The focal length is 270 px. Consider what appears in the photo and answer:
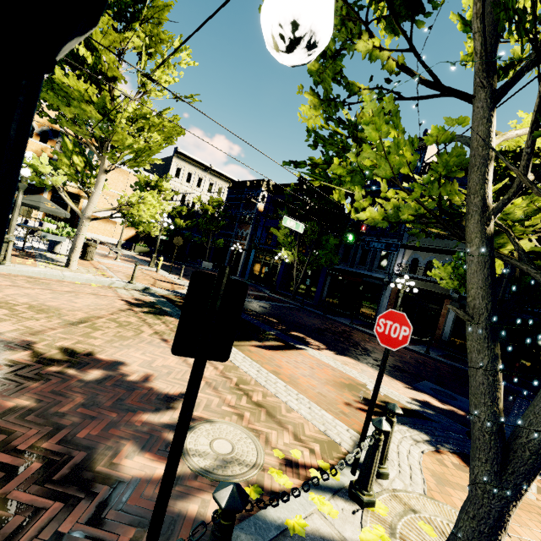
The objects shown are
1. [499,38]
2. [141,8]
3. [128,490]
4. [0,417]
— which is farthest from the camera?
[141,8]

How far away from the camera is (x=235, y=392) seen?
4.71 metres

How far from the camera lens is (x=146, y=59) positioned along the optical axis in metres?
9.70

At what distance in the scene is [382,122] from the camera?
2479 millimetres

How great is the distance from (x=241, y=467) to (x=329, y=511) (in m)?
1.00

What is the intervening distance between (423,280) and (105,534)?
18.7 m

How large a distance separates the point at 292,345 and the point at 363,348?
13.5 feet

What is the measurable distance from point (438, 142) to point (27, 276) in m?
10.9

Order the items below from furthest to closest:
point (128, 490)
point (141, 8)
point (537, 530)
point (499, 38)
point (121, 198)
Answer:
point (121, 198) → point (141, 8) → point (537, 530) → point (499, 38) → point (128, 490)

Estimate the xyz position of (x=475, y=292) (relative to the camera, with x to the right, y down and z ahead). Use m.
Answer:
(1.84, 0.19, 2.43)

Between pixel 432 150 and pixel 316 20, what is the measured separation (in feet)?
80.3

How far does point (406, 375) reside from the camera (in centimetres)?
887

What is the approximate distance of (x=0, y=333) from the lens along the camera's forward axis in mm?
4551

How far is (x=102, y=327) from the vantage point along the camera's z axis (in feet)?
19.6

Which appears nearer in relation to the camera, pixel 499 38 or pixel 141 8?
pixel 499 38

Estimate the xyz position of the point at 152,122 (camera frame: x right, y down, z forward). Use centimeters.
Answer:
(-433, -542, 994)

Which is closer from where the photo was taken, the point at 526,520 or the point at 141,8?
the point at 526,520

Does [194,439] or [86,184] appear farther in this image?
[86,184]

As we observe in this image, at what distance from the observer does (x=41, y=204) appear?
13.8m

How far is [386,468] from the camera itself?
3338 millimetres

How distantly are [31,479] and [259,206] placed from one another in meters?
31.5

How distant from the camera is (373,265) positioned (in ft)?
68.6

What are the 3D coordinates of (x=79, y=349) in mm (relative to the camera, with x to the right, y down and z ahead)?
(-3339, 1384, 4738)
